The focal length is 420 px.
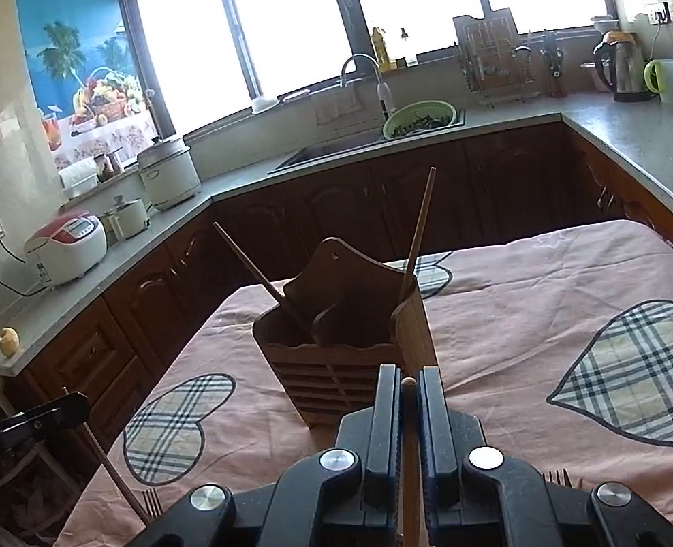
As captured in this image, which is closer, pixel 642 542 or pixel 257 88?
pixel 642 542

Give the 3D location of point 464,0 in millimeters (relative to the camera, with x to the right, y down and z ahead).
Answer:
(574, -1347, 1671)

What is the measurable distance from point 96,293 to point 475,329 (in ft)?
3.68

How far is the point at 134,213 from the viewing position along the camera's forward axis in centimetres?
155.3

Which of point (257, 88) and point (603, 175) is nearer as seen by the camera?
point (603, 175)

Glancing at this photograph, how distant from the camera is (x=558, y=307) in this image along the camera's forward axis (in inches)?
17.69

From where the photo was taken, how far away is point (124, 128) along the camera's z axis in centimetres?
211.6

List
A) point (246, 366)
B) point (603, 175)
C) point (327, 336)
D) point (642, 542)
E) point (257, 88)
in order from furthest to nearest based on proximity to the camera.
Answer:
point (257, 88) → point (603, 175) → point (246, 366) → point (327, 336) → point (642, 542)

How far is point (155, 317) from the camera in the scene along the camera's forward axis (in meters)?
1.37

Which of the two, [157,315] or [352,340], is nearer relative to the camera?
[352,340]

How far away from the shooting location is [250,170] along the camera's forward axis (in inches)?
78.12

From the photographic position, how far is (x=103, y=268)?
1304mm

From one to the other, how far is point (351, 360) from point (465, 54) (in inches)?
62.89

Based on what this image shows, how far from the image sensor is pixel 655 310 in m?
0.37

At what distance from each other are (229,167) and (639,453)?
2349 mm

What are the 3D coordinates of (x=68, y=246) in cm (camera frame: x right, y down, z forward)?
(-92.0, -8.4, 121.4)

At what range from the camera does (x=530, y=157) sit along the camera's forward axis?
1293 mm

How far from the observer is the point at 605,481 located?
9.71 inches

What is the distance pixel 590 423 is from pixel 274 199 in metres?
1.49

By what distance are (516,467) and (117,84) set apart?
104.59 inches

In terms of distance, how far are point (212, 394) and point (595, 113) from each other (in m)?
1.27

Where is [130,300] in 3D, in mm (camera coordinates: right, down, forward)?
(-688, 90, 1272)

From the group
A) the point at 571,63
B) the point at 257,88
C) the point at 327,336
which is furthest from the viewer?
the point at 257,88
